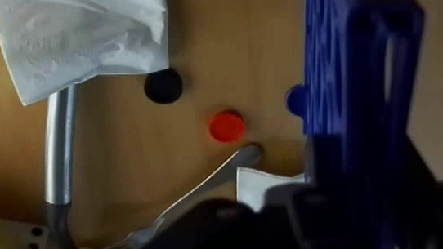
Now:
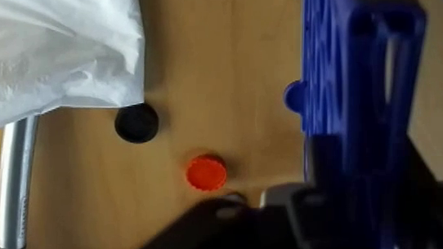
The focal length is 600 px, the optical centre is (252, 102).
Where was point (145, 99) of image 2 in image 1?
[170, 64]
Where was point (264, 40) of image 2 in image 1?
[273, 6]
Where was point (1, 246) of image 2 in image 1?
[50, 201]
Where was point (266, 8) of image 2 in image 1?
out of view
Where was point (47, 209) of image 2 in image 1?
[87, 167]
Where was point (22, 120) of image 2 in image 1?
[64, 89]
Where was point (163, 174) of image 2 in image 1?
[189, 130]
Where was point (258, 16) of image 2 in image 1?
out of view
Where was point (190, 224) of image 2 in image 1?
on the gripper
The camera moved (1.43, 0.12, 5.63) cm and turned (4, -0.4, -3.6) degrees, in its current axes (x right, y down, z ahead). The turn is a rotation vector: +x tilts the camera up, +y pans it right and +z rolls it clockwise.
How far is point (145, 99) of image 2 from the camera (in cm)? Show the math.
In image 1: (170, 64)
Lens distortion: small
With the camera's turn undone = (170, 64) rotated by (-4, 0.4, 3.6) degrees = (176, 101)
Parallax in x = 176 - 145 = 31 px
Pixels from centre = 176 - 252 = -76 px
Depth = (focal length · move right - pixels from centre · move ahead) / parallax = (600 · 1.43 - (-76) · 5.63) / 31 = (858 - (-427.88)) / 31 = 1285.88 / 31 = 41.5 cm
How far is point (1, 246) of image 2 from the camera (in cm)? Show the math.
In image 1: (50, 201)
Lens distortion: small
With the camera's turn undone = (50, 201) rotated by (-4, 0.4, 3.6) degrees = (45, 231)
Parallax in x = 45 - 1 = 44 px
Pixels from centre = 45 - 252 = -207 px
Depth = (focal length · move right - pixels from centre · move ahead) / parallax = (600 · 1.43 - (-207) · 5.63) / 44 = (858 - (-1165.41)) / 44 = 2023.41 / 44 = 46.0 cm
